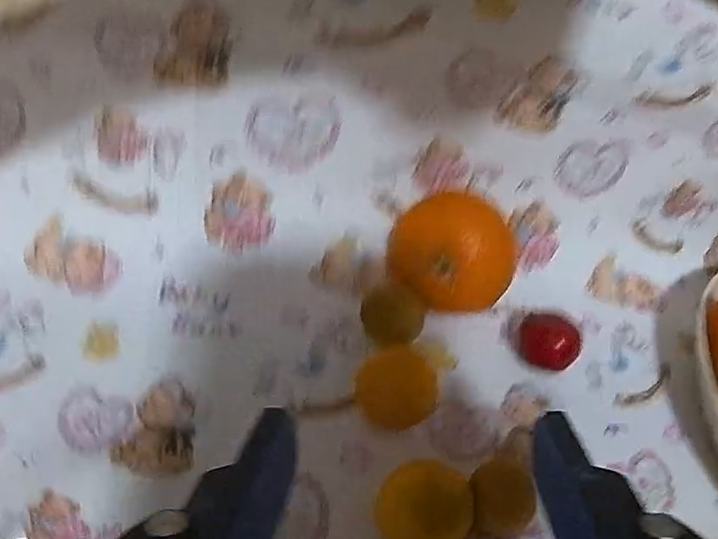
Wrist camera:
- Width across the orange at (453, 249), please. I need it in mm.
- 50 millimeters.
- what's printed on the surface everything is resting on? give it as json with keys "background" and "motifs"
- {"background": "white", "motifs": ["cartoon figures", "hearts", "lettering"]}
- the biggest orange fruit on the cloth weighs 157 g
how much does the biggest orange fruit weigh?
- the biggest orange fruit weighs 157 g.
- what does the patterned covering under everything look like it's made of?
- fabric or a thin plastic sheet
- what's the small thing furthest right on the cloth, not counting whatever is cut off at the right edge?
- a small shiny red fruit or tomato
